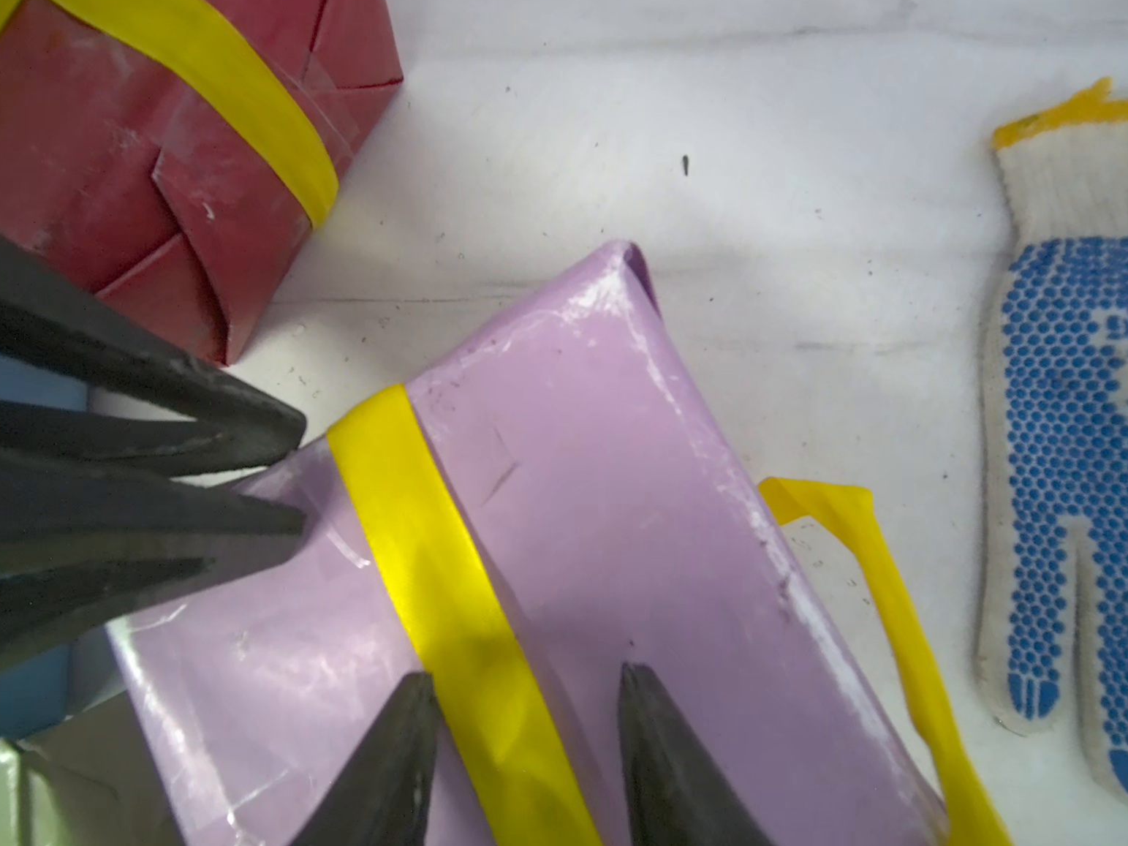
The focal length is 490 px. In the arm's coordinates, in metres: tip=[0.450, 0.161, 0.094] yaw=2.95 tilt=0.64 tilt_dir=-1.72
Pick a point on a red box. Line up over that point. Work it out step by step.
Red box: pixel (82, 148)
Going straight down, the gripper lands at: (522, 698)
Gap right in the image ≈ -0.106 m
Gap up in the image ≈ 0.113 m
Image right, in the arm's axes = (cos(yaw), sin(yaw)) = (cos(2.95), sin(2.95)) = (-0.982, 0.190)
Image up, in the arm's axes = (-sin(yaw), cos(yaw)) = (-0.190, -0.982)
Move = gap right * image right + gap up * image up = -0.106 * (-0.982, 0.190) + 0.113 * (-0.190, -0.982) = (0.083, -0.131) m
Target = tip + move = (0.450, 0.161) + (0.083, -0.131) = (0.533, 0.030) m
Distance to move = sqrt(0.083^2 + (-0.131)^2) = 0.155 m
Lined up before the move (within 0.02 m)? 0.155 >= 0.02, so no
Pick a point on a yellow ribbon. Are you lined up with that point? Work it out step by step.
Yellow ribbon: pixel (164, 23)
Going straight down, the gripper lands at: (522, 698)
Gap right in the image ≈ -0.089 m
Gap up in the image ≈ 0.142 m
Image right, in the arm's axes = (cos(yaw), sin(yaw)) = (cos(2.95), sin(2.95)) = (-0.982, 0.190)
Image up, in the arm's axes = (-sin(yaw), cos(yaw)) = (-0.190, -0.982)
Move = gap right * image right + gap up * image up = -0.089 * (-0.982, 0.190) + 0.142 * (-0.190, -0.982) = (0.060, -0.156) m
Target = tip + move = (0.450, 0.161) + (0.060, -0.156) = (0.510, 0.005) m
Distance to move = sqrt(0.060^2 + (-0.156)^2) = 0.167 m
Lined up (within 0.02 m)? 0.167 >= 0.02, so no
